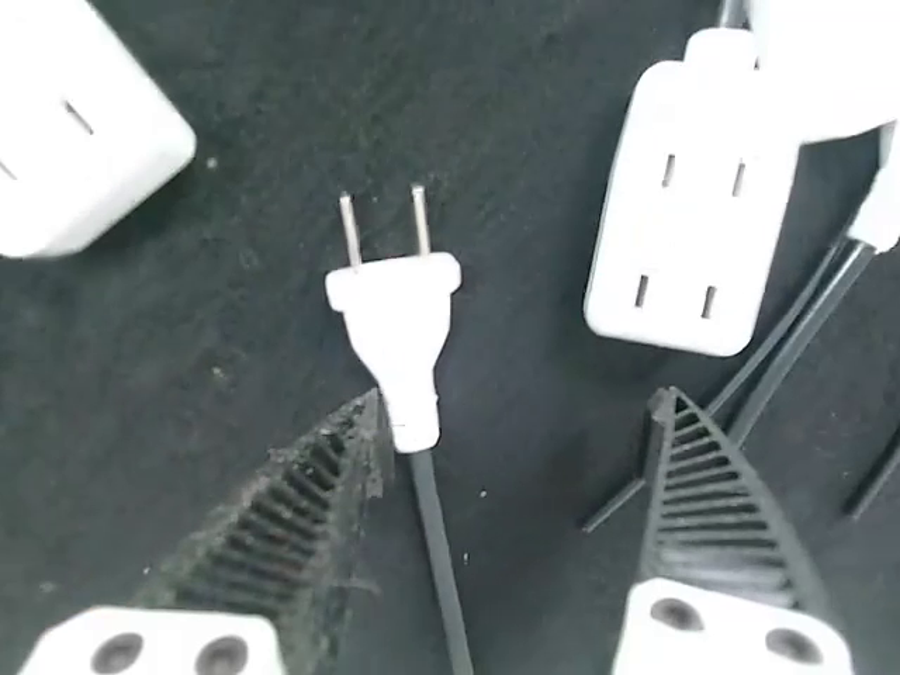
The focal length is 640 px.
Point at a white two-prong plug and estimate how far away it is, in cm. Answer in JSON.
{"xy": [391, 301], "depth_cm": 11.8}
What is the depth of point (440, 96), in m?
0.119
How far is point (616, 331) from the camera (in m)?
0.123
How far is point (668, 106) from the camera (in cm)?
11.9
